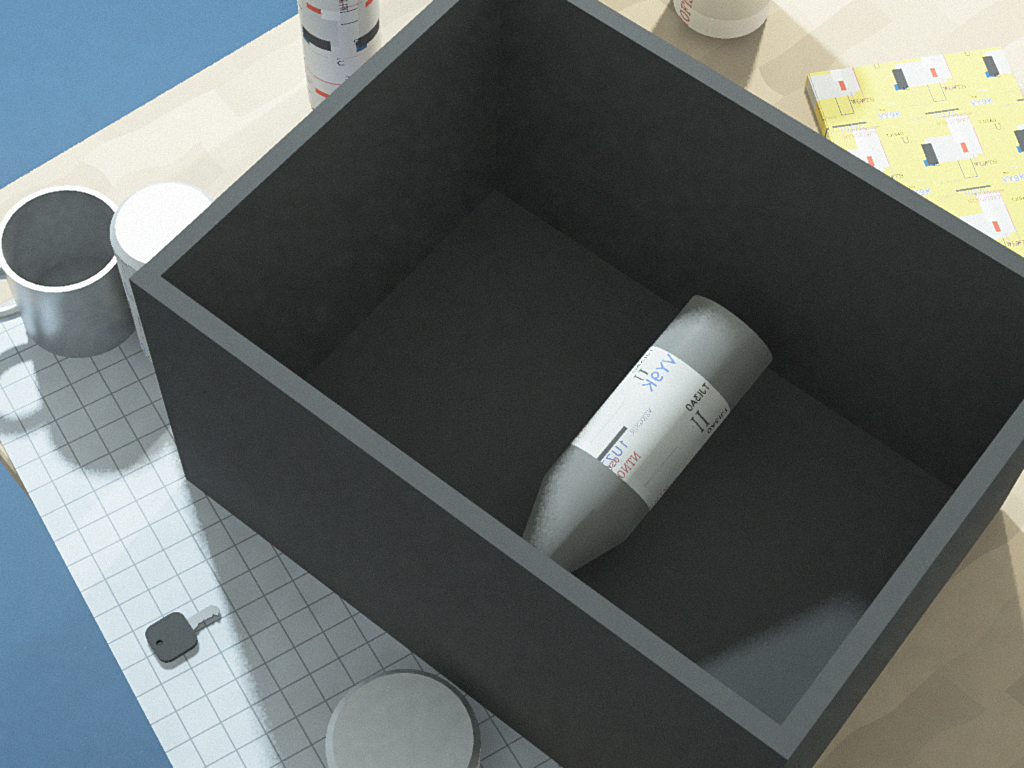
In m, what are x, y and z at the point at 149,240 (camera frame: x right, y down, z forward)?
(-0.209, -0.083, 1.034)

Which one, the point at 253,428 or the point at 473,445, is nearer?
the point at 253,428

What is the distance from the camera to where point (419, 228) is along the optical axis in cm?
114.0

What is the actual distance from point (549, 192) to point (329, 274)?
17.4 centimetres

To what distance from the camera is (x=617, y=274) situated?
3.853ft

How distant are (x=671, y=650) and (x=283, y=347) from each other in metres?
0.365

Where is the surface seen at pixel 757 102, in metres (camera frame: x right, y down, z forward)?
(0.133, -0.153, 0.972)

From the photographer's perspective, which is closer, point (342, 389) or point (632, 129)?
point (632, 129)

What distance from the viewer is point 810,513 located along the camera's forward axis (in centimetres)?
109.0

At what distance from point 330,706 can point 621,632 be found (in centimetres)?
26.8

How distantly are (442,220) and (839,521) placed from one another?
0.318m

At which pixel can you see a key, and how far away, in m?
(177, 633), 1.039 m

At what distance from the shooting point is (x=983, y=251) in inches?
36.48

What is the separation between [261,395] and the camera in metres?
0.898

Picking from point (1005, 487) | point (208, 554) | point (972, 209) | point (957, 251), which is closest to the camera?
point (957, 251)

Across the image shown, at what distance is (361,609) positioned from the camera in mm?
1047

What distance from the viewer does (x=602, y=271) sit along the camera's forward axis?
3.856 feet

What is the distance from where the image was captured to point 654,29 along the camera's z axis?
128.8 cm
